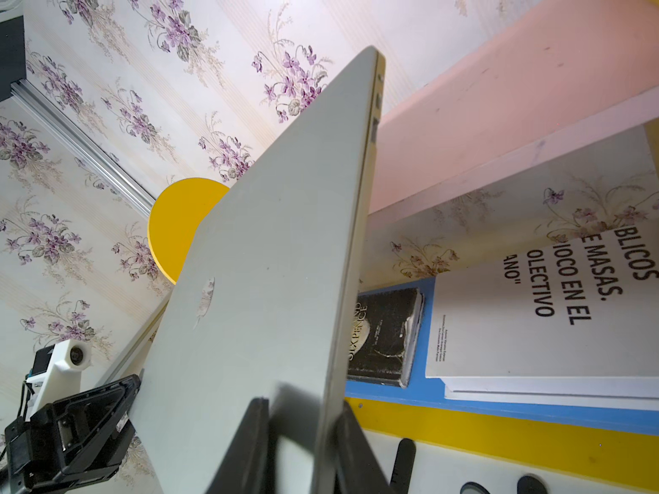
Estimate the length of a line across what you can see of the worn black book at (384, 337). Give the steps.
Physical size ≈ 14.9 cm
Opposite edges: (378, 383), (391, 290)
Size in the image = √((391 − 378)² + (383 − 290)²) = 94 px
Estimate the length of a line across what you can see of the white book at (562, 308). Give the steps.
Physical size ≈ 15.1 cm
Opposite edges: (561, 394), (564, 243)
Size in the image = √((564 − 561)² + (394 − 243)²) = 151 px
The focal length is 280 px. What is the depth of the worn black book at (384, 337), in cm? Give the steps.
Depth = focal length × physical size ÷ size in the image = 280 × 14.9 ÷ 94 = 44.4 cm
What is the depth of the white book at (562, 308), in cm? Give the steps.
Depth = focal length × physical size ÷ size in the image = 280 × 15.1 ÷ 151 = 28.0 cm
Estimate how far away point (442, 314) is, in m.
0.371
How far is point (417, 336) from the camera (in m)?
0.411
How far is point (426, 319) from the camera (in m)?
0.417
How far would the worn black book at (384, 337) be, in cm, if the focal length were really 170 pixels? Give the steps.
Depth = focal length × physical size ÷ size in the image = 170 × 14.9 ÷ 94 = 26.9 cm
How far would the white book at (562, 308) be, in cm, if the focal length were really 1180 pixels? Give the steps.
Depth = focal length × physical size ÷ size in the image = 1180 × 15.1 ÷ 151 = 118.0 cm
